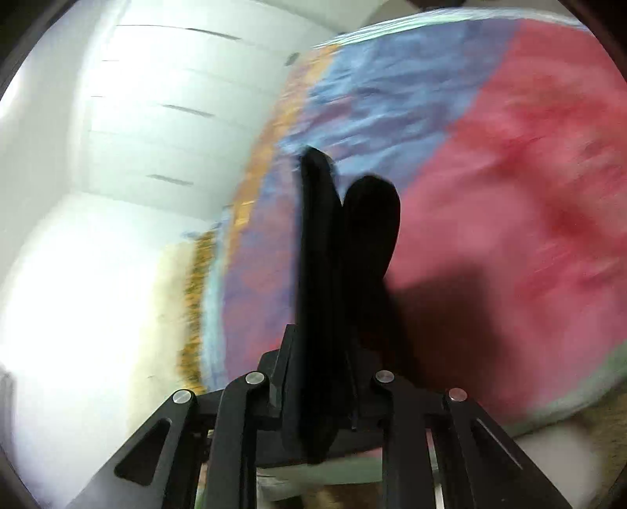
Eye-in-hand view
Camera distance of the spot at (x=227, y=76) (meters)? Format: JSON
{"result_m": 1.48}
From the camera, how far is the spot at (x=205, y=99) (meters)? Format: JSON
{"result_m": 1.59}
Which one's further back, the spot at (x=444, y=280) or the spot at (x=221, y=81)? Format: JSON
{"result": "spot at (x=221, y=81)"}
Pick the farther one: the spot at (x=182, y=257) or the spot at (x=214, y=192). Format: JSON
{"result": "spot at (x=214, y=192)"}
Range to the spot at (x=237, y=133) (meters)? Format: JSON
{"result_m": 1.93}
